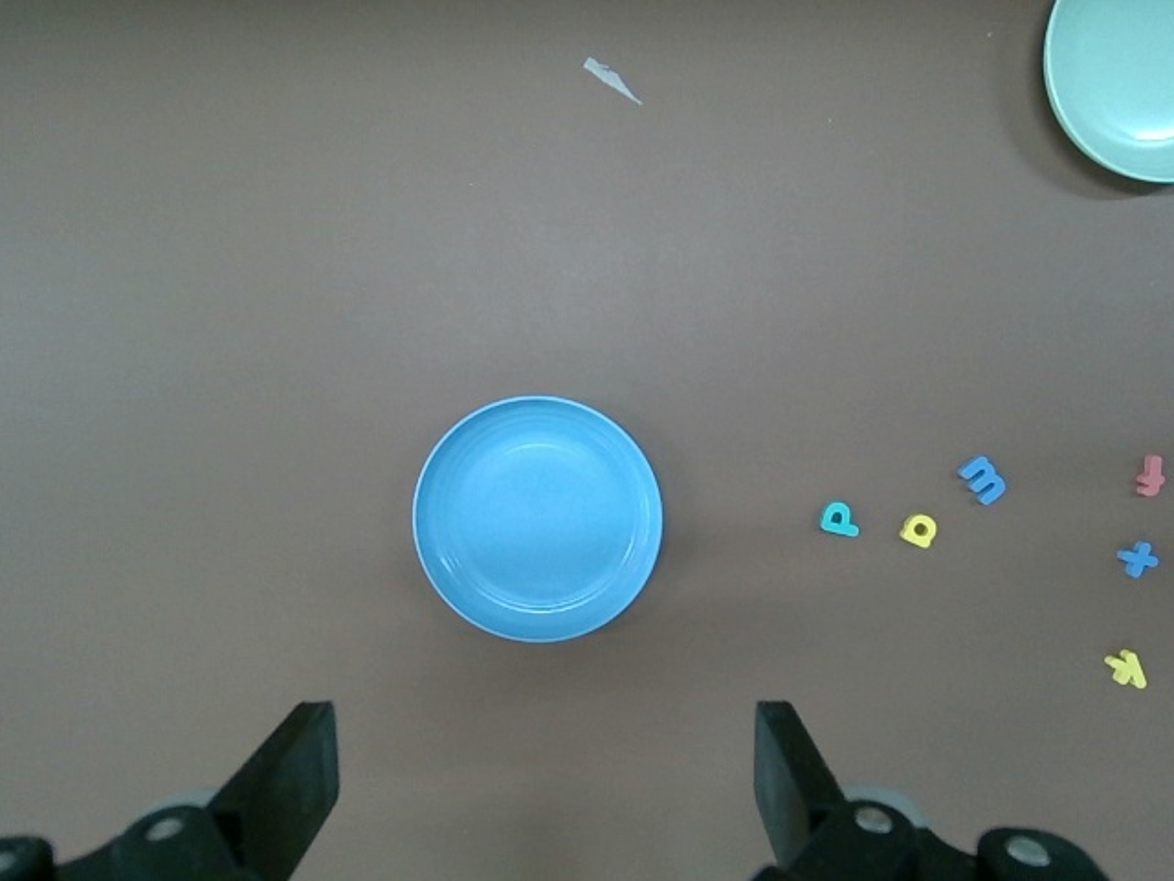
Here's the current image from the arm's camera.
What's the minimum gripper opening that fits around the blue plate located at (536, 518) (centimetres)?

19.7 cm

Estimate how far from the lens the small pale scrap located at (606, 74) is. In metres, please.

0.556 m

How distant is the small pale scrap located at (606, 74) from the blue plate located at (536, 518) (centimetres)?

35.7 cm

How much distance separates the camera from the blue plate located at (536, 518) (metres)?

0.581 m

